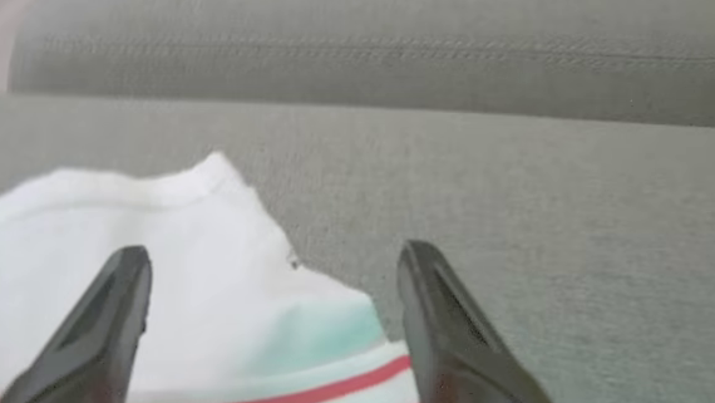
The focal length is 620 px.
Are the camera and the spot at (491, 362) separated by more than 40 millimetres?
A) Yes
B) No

A

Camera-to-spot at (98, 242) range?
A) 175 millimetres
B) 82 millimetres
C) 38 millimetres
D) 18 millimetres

A

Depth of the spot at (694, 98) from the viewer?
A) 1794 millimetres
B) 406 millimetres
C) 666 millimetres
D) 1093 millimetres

B

